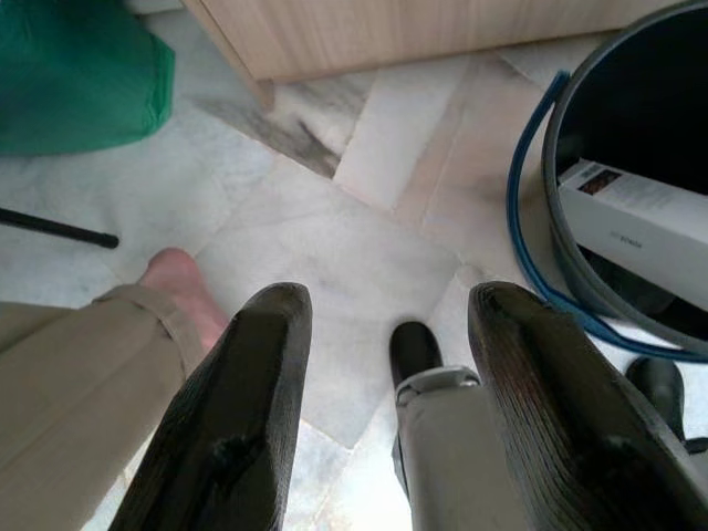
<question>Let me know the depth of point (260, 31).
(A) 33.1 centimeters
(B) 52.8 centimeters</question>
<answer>(B) 52.8 centimeters</answer>
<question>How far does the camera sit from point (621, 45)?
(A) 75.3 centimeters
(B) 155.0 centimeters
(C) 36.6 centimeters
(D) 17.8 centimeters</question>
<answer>(C) 36.6 centimeters</answer>
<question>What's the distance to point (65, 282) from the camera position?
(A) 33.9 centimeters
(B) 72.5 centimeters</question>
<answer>(B) 72.5 centimeters</answer>
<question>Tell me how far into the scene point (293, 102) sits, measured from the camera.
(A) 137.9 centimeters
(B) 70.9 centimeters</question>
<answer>(B) 70.9 centimeters</answer>
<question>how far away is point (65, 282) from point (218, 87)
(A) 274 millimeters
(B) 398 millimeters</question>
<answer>(B) 398 millimeters</answer>
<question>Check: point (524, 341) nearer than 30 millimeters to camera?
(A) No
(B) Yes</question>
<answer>(A) No</answer>
